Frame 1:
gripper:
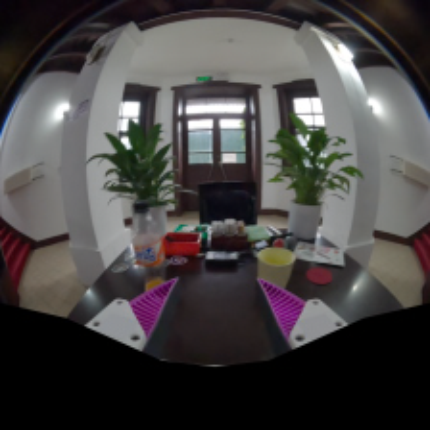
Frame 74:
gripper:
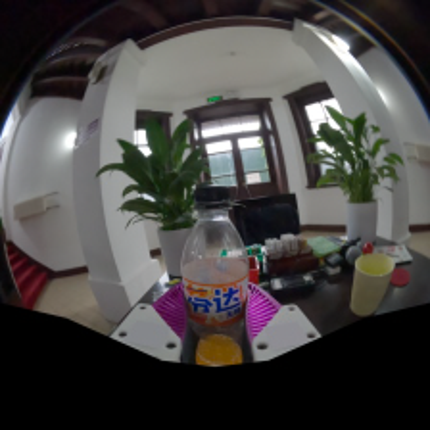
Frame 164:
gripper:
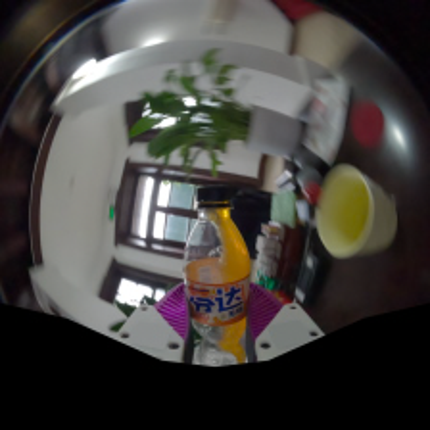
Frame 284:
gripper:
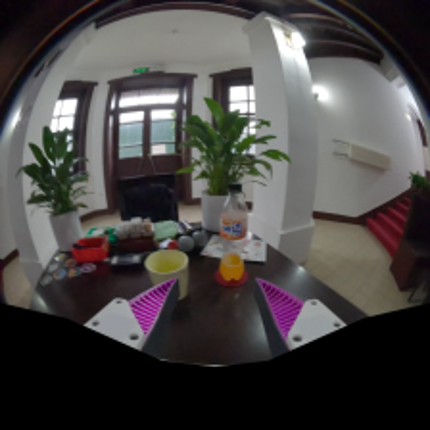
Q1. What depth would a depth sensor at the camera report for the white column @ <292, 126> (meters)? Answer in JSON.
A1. {"value_m": 1.16}

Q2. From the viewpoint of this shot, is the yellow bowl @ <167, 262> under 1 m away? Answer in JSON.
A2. {"value": true}

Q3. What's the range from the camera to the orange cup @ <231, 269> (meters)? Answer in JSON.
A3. {"value_m": 0.44}

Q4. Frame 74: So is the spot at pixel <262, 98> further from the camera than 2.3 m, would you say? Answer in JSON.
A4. {"value": true}

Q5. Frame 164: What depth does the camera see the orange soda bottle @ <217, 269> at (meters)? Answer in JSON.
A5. {"value_m": 0.10}

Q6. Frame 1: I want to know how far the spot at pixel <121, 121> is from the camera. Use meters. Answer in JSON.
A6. {"value_m": 3.32}

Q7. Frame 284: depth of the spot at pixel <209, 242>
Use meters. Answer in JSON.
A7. {"value_m": 0.68}

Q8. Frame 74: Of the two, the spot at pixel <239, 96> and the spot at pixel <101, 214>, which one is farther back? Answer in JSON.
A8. {"value": "spot at pixel <239, 96>"}

